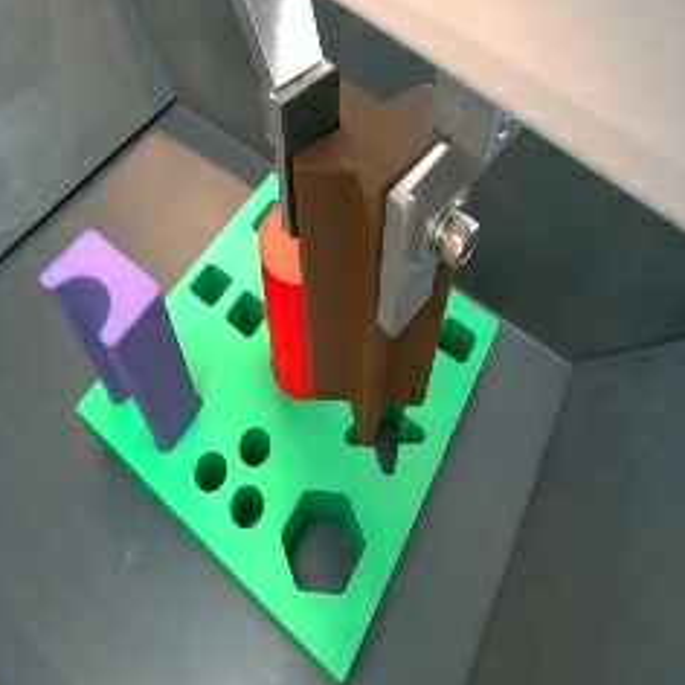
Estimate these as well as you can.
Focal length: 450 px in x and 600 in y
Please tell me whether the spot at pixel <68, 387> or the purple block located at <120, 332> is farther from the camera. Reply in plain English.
I think the spot at pixel <68, 387>.
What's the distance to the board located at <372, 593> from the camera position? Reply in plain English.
Depth: 11 inches.
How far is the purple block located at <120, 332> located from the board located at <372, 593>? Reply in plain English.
roughly 7 inches
